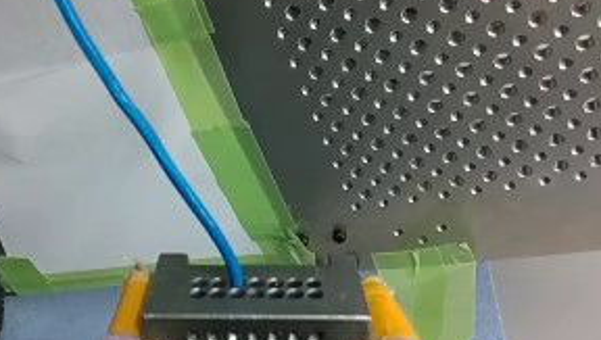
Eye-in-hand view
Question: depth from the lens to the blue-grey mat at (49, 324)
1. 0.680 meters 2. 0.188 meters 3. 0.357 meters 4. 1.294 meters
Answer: 1

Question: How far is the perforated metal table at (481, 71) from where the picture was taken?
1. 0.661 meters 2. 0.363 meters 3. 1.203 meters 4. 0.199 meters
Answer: 2

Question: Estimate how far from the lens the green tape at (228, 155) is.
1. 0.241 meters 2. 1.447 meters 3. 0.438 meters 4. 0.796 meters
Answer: 3

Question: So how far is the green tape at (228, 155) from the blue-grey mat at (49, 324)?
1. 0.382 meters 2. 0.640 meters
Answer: 1

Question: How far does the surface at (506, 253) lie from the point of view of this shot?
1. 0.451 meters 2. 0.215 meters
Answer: 1

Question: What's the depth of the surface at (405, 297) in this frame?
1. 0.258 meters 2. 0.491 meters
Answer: 2

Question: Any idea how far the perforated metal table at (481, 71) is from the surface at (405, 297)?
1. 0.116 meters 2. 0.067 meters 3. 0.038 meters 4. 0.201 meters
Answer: 4

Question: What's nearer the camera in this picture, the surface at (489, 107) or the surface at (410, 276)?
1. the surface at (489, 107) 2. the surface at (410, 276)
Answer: 1

